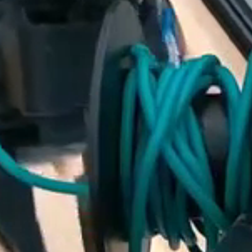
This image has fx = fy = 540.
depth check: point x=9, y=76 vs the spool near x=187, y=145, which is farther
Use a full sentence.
Comparing the spool near x=187, y=145 and point x=9, y=76, the more distant object is point x=9, y=76.
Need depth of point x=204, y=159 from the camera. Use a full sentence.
The distance from the camera to point x=204, y=159 is 4.5 in.
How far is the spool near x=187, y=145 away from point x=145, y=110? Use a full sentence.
The Euclidean distance from the spool near x=187, y=145 to point x=145, y=110 measures 0.5 in.
